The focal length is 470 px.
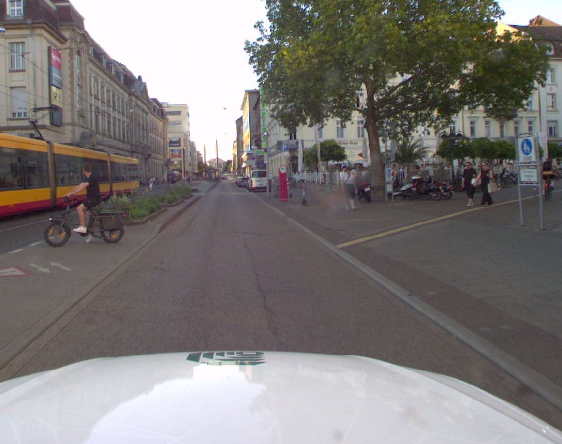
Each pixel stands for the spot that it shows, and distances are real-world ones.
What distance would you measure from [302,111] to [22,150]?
1582cm

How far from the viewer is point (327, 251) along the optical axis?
32.2 feet

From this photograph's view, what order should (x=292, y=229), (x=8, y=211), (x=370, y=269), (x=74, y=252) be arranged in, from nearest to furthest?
(x=370, y=269) < (x=74, y=252) < (x=292, y=229) < (x=8, y=211)

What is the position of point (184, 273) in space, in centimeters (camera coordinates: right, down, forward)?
(-160, 80, 756)

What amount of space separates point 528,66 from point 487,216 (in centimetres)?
997

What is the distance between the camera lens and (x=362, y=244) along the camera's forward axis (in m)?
10.6

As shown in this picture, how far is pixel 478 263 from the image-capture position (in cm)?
799

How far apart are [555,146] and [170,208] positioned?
51.9 metres

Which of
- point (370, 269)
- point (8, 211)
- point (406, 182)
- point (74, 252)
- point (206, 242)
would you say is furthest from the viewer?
point (406, 182)

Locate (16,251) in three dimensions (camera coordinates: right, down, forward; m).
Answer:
(-5.68, 0.64, 9.45)

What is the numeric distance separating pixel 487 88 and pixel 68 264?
65.5 ft

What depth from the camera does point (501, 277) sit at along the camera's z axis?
22.8 feet

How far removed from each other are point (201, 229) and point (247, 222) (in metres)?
2.42

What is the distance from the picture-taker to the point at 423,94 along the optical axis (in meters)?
28.5

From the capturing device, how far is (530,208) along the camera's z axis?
17383 mm

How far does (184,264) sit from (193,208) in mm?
15649

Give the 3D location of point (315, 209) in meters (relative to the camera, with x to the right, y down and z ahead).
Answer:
(1.31, -0.58, 20.40)

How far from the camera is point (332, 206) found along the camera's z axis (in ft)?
71.1

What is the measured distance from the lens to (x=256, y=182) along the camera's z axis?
4151 centimetres

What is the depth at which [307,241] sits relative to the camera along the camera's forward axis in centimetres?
1118

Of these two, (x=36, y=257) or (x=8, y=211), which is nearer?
(x=36, y=257)

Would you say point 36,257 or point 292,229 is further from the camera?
point 292,229

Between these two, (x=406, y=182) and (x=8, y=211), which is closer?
(x=8, y=211)
